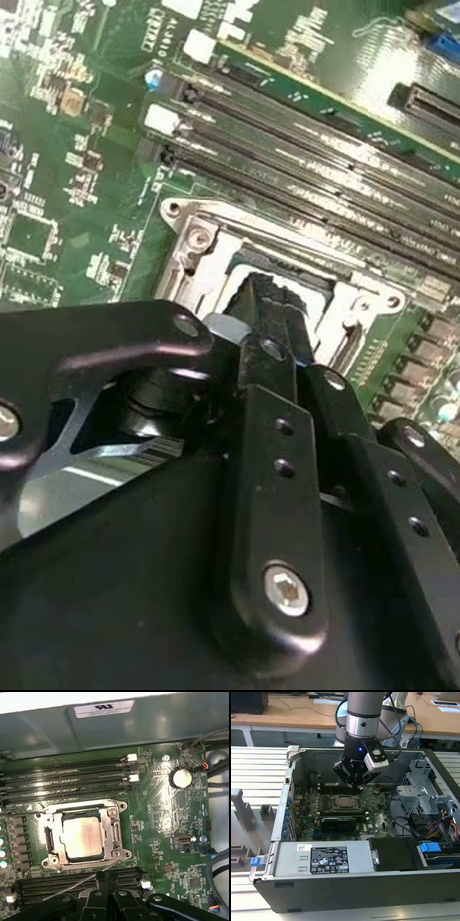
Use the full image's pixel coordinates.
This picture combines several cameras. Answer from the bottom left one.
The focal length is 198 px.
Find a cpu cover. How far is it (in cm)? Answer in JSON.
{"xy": [112, 831], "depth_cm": 21.5}
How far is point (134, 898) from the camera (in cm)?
10.6
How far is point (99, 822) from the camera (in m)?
0.214
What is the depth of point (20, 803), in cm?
21.7
